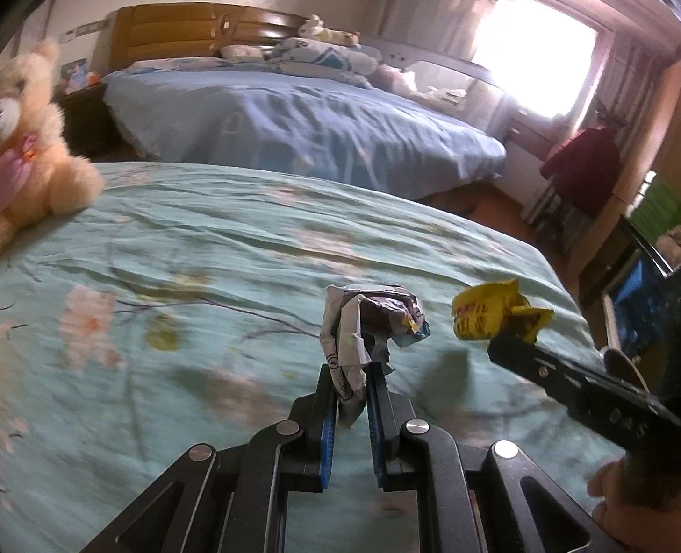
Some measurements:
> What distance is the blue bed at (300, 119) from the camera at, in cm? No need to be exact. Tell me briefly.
The camera is separated from the blue bed at (300, 119) by 42 cm.
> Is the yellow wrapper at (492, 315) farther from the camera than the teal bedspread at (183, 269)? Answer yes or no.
No
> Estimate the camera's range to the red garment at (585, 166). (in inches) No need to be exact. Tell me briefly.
The red garment at (585, 166) appears at a camera distance of 57 in.
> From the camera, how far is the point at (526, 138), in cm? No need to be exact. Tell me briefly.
The point at (526, 138) lies at roughly 191 cm from the camera.
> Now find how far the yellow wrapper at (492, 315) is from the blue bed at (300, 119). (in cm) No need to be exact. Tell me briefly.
distance from the blue bed at (300, 119) to the yellow wrapper at (492, 315) is roughly 41 cm
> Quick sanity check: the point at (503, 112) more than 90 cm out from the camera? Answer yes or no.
Yes
